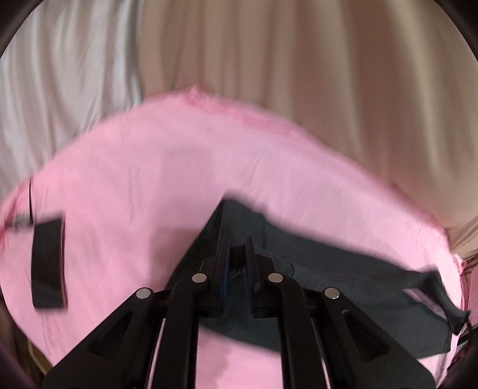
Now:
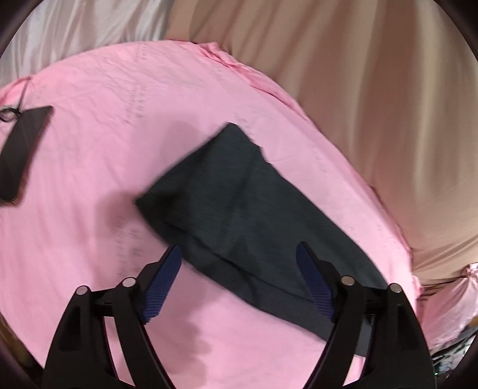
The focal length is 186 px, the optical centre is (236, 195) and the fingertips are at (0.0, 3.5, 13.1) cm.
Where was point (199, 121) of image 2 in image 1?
[199, 192]
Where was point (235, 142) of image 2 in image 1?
[239, 214]
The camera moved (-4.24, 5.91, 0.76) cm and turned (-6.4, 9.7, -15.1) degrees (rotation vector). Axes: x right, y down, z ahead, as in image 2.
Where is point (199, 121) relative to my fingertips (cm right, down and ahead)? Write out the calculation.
Same point in image 1: (199, 192)
Lens distortion: too large to triangulate
Depth ≈ 27.5 cm
Right of the camera ≈ -5.9 cm
Down from the camera ≈ -11.9 cm
Offset = (right, down, depth) - fingertips = (-5.9, -11.9, 27.5) - (0.0, 3.5, 13.1) = (-5.9, -15.4, 14.4) cm
If I closed now, would that point be between the fingertips? no
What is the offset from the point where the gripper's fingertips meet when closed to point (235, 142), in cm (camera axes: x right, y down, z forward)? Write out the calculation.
Same point in image 1: (239, 214)
Lens distortion: small
With the camera's turn undone = (239, 214) rotated by (6.4, -9.7, 15.1) degrees = (205, 189)
Shift in y = 189 - 142 = 47 px
Pixels from centre = 189 - 195 = -6 px
Depth = (focal length * move down - pixels from centre * move ahead) / shift = (186 * 5.91 - (-6) * 0.76) / 47 = (1099.26 - (-4.56)) / 47 = 1103.82 / 47 = 23.5 cm
Right of the camera ≈ -0.1 cm
Down from the camera ≈ -6.9 cm
Offset = (right, down, depth) - fingertips = (-0.1, -6.9, 23.5) - (0.0, 3.5, 13.1) = (-0.1, -10.4, 10.4) cm
If I closed now, would that point be between the fingertips? no
